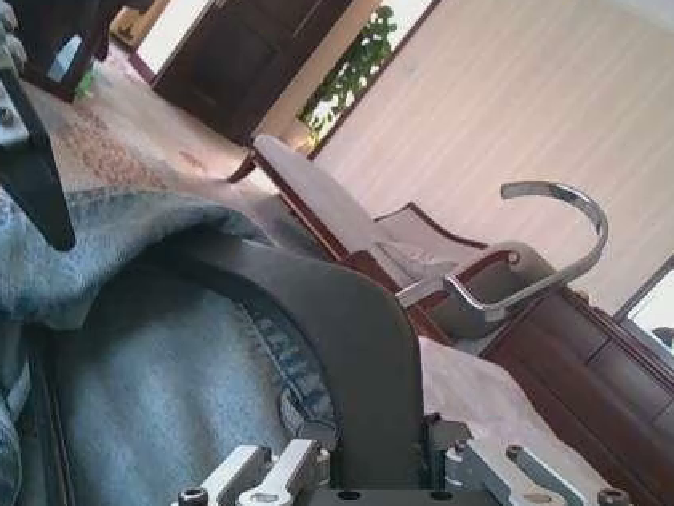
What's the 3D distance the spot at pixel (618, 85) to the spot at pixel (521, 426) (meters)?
roughly 2.984 meters

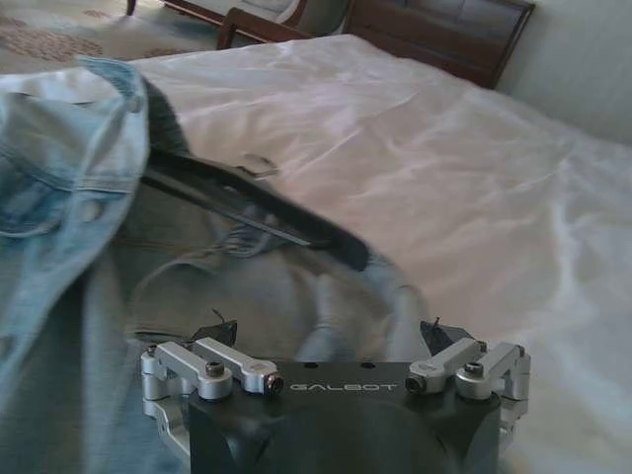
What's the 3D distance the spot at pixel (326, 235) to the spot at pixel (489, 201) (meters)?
roughly 0.392 meters

